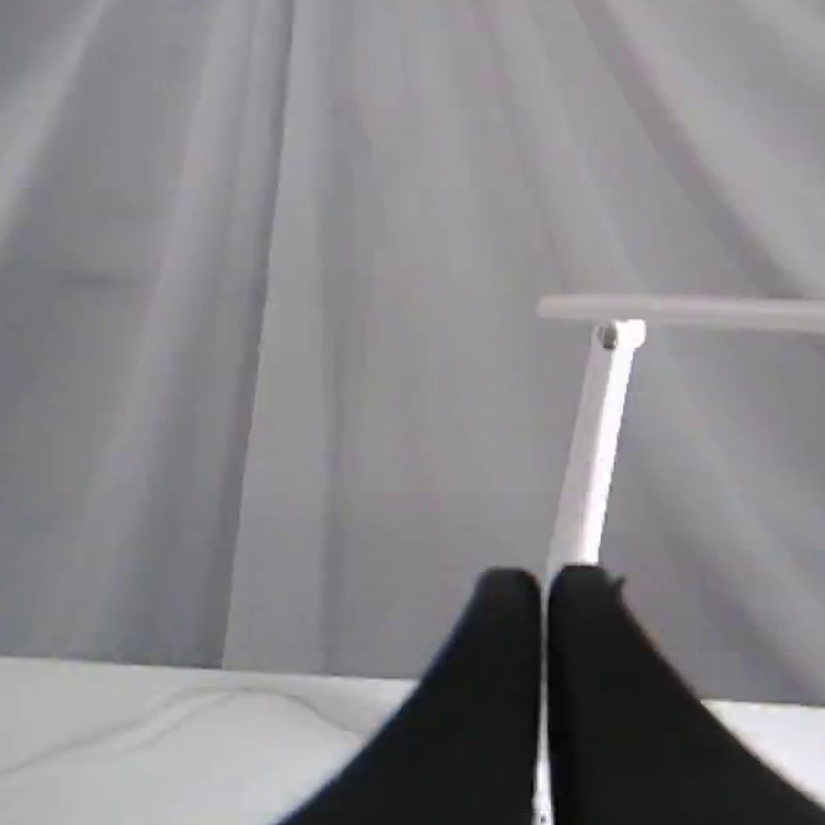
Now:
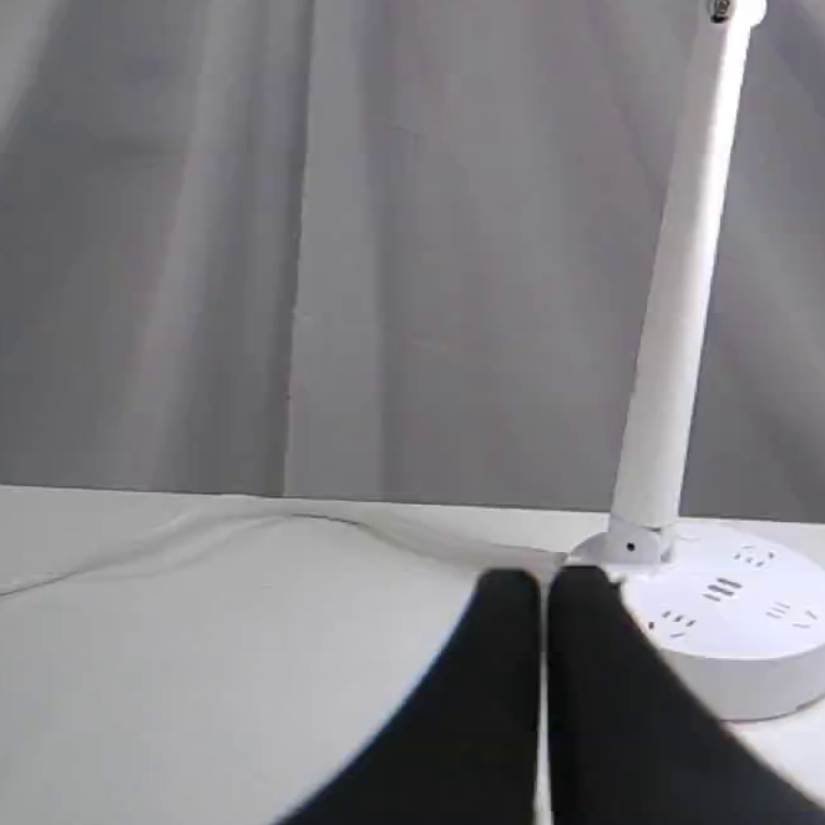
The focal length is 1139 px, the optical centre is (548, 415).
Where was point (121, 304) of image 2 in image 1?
[86, 424]
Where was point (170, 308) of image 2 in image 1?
[132, 429]
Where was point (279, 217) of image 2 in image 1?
[239, 351]
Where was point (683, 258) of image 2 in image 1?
[577, 520]
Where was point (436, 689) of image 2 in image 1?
on the gripper
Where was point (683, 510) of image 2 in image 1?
hidden
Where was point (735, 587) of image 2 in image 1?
hidden
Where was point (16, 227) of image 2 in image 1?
out of view
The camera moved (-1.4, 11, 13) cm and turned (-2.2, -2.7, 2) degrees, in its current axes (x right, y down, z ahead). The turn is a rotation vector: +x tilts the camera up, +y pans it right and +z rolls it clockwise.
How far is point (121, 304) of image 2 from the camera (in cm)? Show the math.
In image 1: (86, 424)
Lens distortion: small
With the camera's turn undone = (86, 424) rotated by (2.2, 2.7, -2) degrees = (147, 395)
Shift in y = 395 − 304 = 91 px
Pixels from centre = 395 − 415 = -20 px
Depth = (focal length × move down − pixels from centre × move ahead) ÷ shift = (1139 × 11 − (-20) × 13) ÷ 91 = (12529 − (-260)) ÷ 91 = 12789 ÷ 91 = 140.5 cm
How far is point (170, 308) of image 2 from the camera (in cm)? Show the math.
In image 1: (132, 429)
Lens distortion: small
With the camera's turn undone = (132, 429) rotated by (2.2, 2.7, -2) degrees = (192, 399)
Shift in y = 399 − 308 = 91 px
Pixels from centre = 399 − 415 = -16 px
Depth = (focal length × move down − pixels from centre × move ahead) ÷ shift = (1139 × 11 − (-16) × 13) ÷ 91 = (12529 − (-208)) ÷ 91 = 12737 ÷ 91 = 140.0 cm
